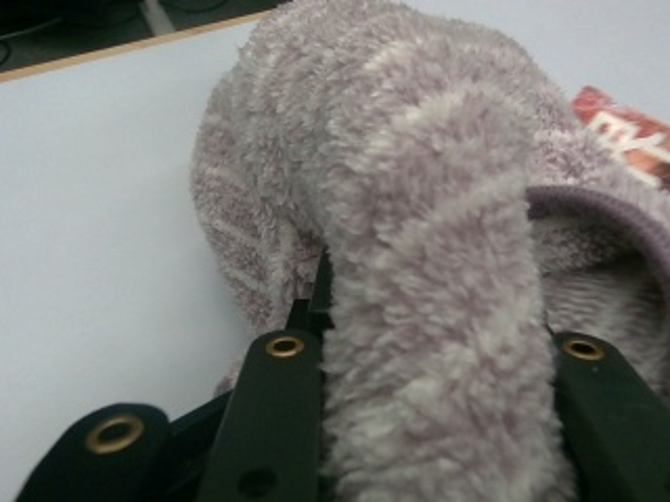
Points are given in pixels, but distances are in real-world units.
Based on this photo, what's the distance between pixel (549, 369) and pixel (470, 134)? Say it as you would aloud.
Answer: Four centimetres.
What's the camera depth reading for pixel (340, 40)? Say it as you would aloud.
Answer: Nine centimetres.
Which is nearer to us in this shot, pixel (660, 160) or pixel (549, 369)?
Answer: Pixel (549, 369).
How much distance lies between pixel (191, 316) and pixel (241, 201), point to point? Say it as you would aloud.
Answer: Five centimetres.
